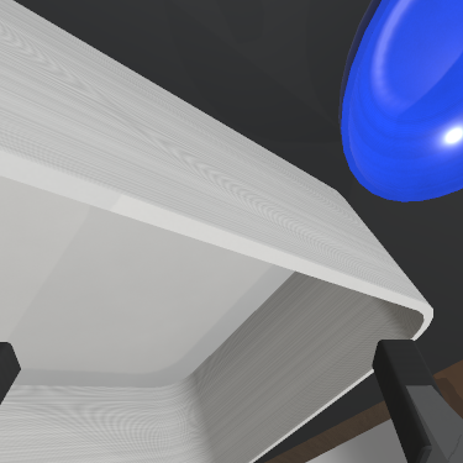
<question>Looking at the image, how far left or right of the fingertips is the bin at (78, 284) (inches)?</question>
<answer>Something like 2.8 inches to the left.</answer>
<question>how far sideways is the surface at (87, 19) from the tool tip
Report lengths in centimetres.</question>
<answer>Should be 3.6 centimetres to the left.</answer>
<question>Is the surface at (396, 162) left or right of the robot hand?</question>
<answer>The answer is right.</answer>
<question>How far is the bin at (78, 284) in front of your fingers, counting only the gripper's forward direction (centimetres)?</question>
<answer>Approx. 8.4 centimetres.</answer>
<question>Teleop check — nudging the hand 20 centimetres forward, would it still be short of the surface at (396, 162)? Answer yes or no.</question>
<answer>No</answer>
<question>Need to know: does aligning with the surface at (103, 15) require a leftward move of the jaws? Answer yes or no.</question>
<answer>Yes</answer>
